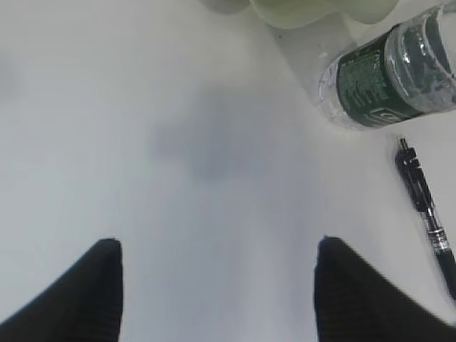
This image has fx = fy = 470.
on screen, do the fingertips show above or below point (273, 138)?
Below

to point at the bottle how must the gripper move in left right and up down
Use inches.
Right: 4.8 in and up: 1.1 in

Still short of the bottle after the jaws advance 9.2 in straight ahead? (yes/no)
No

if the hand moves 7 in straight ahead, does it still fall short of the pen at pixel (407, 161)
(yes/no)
Yes

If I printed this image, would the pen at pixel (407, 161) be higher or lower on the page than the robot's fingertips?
Higher

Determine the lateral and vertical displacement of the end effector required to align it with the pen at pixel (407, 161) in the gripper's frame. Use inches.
Right: 5.8 in and down: 2.7 in

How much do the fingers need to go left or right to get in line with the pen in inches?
Right: 5.8 in

